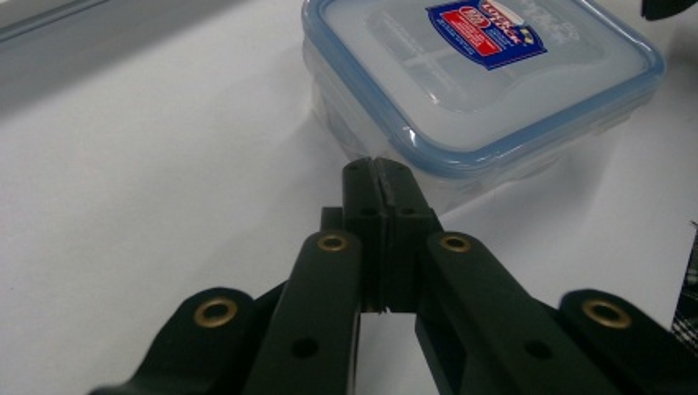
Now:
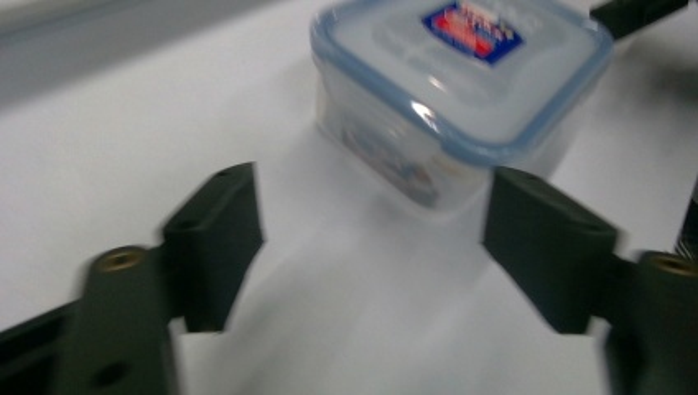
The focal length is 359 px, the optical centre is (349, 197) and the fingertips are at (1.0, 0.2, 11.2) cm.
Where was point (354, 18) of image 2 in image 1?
[354, 0]
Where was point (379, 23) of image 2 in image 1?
[379, 9]
